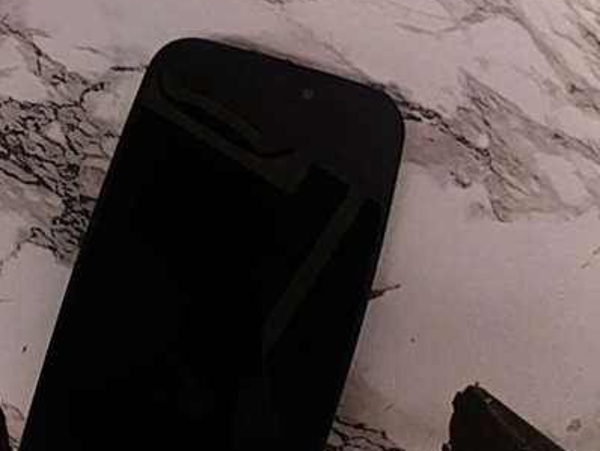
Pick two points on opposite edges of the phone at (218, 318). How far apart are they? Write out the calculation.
True size ≈ 7.2 cm
Edges: (73, 270), (350, 363)
Size in pixels = √((350 - 73)² + (363 - 270)²) = 292 px
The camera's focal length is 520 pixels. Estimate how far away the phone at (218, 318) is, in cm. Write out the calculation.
Distance = focal length · true size / size in pixels = 520 · 7.2 / 292 = 12.8 cm
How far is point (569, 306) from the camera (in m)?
0.130
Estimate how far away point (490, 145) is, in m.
0.144
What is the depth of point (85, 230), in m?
0.134
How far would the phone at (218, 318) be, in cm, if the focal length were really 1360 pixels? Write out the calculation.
Distance = focal length · true size / size in pixels = 1360 · 7.2 / 292 = 33.5 cm
